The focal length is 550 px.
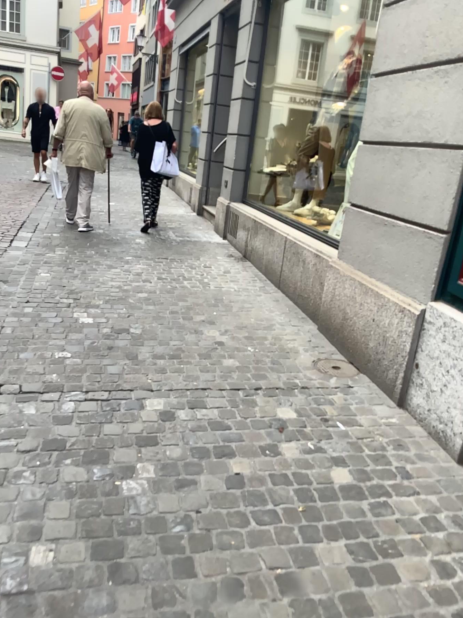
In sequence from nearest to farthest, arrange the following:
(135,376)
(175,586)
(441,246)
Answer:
(175,586) → (441,246) → (135,376)

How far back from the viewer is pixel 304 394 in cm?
303

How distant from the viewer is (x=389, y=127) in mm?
3258

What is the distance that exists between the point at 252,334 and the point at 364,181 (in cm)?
126

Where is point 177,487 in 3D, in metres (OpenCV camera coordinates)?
(-0.21, 0.69, 2.13)

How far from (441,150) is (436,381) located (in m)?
1.16

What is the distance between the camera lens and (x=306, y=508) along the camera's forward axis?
209 centimetres

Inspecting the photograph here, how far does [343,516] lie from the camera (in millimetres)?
2066

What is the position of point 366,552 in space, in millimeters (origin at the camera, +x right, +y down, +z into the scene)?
(466, 839, 1898)

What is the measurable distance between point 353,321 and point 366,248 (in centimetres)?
47

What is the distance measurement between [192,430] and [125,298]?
6.38 feet

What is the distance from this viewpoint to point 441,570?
1.84 metres

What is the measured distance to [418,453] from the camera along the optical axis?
253 cm

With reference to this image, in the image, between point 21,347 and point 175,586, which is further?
point 21,347

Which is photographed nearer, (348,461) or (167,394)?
(348,461)

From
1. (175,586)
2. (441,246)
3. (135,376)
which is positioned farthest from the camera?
(135,376)

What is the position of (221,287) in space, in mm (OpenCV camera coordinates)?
(-88, -185, 4828)

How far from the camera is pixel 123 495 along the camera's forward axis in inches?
80.9

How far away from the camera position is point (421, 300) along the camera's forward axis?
287 cm

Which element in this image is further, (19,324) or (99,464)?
(19,324)

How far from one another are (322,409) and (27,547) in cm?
159

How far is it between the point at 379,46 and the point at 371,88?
251 mm

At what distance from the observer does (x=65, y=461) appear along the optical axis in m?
2.22
